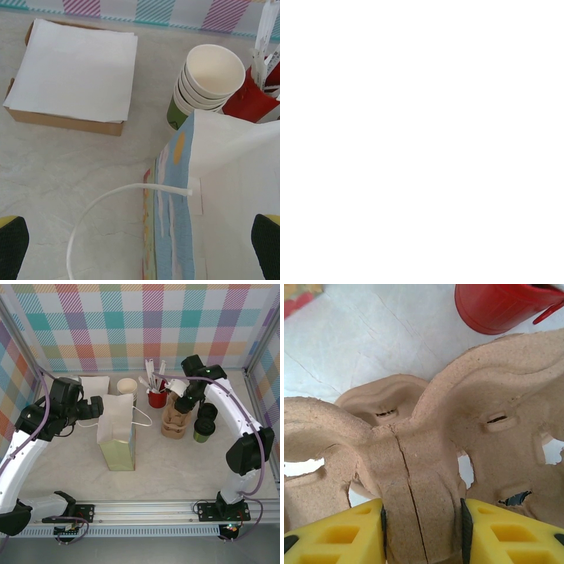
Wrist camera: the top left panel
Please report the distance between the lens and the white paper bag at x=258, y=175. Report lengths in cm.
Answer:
26.0 cm
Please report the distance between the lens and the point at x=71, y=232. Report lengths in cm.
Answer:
37.8 cm
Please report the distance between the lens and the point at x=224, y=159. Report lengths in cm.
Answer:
30.8 cm
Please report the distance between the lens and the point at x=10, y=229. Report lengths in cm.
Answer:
8.1 cm
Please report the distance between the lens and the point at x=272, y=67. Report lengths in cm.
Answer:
43.1 cm
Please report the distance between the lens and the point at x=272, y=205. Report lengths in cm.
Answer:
23.7 cm
